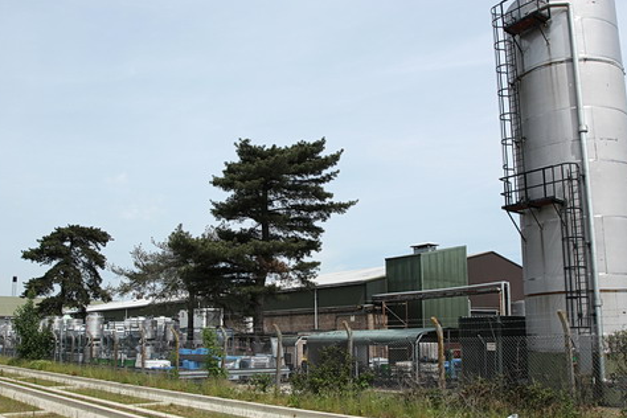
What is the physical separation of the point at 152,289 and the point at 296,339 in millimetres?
22642

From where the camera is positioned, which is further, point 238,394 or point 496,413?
point 238,394

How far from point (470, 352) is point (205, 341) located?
891 cm

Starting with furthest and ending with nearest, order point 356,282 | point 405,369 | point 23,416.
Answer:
point 356,282 → point 405,369 → point 23,416

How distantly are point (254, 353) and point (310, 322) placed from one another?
16916 mm

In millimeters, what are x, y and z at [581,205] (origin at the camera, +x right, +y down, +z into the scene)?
(7919, -89, 18489)

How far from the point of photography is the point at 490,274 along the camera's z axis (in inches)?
1897

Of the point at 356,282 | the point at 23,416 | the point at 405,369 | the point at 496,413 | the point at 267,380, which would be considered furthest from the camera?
the point at 356,282

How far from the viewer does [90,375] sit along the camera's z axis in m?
25.1

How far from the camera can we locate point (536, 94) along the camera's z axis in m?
20.0

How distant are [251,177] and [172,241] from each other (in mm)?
5884

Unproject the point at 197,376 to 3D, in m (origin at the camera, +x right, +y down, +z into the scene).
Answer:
(-4.17, 6.03, 22.36)

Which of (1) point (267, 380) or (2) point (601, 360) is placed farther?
(1) point (267, 380)

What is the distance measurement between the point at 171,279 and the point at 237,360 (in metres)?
20.9

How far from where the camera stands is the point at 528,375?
16578 millimetres

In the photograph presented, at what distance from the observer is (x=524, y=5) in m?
20.7

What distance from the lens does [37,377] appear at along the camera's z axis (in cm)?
2700

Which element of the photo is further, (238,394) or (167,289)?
(167,289)

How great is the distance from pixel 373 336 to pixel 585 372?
33.6ft

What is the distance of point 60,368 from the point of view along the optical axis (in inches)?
1157

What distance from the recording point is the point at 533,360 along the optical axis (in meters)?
18.3

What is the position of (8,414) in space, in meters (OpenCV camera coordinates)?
(-7.36, 4.97, 14.98)

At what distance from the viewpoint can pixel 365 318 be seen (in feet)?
138
